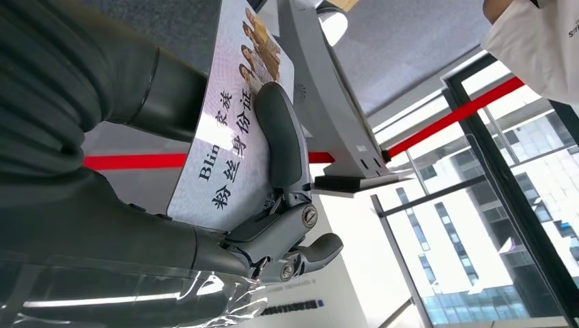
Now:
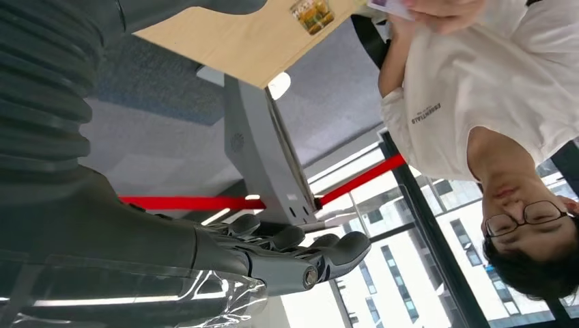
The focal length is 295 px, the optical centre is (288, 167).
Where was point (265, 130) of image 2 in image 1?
[327, 78]
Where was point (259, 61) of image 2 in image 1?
out of view
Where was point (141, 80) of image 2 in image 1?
[193, 37]
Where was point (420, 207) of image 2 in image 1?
[491, 157]
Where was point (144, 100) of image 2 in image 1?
[197, 60]
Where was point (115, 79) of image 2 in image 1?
[168, 39]
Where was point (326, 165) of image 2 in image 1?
[381, 119]
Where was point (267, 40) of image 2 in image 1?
out of view
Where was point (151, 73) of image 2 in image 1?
[203, 28]
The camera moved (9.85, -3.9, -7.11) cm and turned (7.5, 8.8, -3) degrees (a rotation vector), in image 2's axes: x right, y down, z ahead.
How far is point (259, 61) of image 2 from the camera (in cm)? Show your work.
In image 1: out of view, so can't triangulate
Depth by eye: about 59.4 cm
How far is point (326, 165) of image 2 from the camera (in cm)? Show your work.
In image 1: (381, 119)
Lens distortion: small
Corrected for the turn = (381, 119) rotated by (-7.5, -8.8, 3) degrees = (334, 163)
Parallax in x = 334 - 326 = 8 px, too small to triangulate
Depth by eye: about 379.2 cm
